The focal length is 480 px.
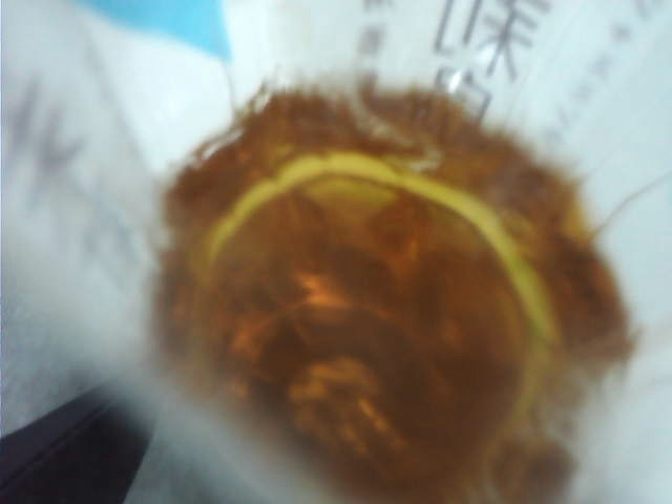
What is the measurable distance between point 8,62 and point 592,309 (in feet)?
1.002

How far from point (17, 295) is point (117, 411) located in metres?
0.123

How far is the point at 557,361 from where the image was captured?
228mm

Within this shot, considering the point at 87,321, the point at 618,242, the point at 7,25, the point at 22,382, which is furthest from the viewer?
the point at 7,25

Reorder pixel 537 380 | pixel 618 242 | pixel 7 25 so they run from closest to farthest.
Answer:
pixel 537 380 < pixel 618 242 < pixel 7 25

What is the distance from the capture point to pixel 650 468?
0.076m

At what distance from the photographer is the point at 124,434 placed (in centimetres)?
10.3

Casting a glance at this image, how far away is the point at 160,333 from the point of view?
21.2 centimetres

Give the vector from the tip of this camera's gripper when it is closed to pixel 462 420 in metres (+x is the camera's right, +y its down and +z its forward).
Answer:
(0.054, 0.049, 0.099)

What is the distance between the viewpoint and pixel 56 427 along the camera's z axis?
8.7 centimetres

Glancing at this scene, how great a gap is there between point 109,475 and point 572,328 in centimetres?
20.4

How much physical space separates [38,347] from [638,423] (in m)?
0.194

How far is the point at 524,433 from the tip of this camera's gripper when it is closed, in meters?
0.132

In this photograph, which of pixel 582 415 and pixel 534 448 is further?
pixel 534 448

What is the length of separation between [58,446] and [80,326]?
12.9 cm

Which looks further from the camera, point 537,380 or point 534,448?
point 534,448

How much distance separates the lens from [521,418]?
22.0cm

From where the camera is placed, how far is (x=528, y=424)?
21.6 centimetres

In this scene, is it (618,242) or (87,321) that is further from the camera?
(618,242)

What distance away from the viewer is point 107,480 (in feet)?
0.320

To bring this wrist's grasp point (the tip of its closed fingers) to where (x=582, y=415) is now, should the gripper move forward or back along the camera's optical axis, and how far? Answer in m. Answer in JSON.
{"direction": "back", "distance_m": 0.030}

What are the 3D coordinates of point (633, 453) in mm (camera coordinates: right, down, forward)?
(48, 33, 79)

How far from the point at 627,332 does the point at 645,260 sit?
0.033 meters

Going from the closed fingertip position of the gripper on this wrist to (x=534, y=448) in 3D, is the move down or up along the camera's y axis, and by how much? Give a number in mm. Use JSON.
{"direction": "down", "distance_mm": 55}

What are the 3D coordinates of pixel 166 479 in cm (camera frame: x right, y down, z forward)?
(-6.1, 7.8, 16.5)

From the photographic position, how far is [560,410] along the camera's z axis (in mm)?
100

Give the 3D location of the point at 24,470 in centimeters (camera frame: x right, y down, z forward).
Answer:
(-5.1, 3.5, 7.6)
